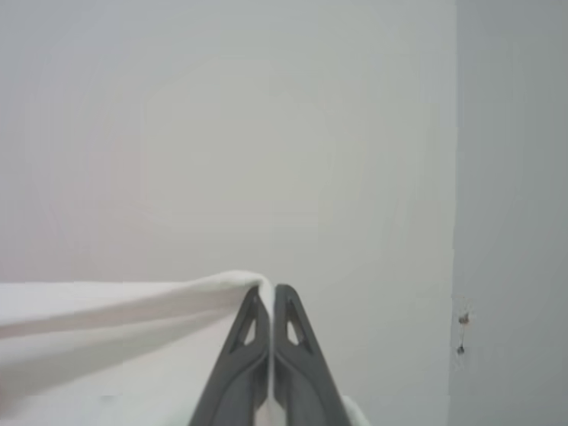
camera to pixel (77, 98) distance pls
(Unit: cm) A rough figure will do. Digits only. 33
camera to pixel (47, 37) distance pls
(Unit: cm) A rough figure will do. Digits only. 32
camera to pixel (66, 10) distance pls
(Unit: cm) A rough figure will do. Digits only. 32
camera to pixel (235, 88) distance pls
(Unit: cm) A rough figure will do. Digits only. 35
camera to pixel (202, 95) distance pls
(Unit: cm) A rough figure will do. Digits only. 35
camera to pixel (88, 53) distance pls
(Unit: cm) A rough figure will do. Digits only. 33
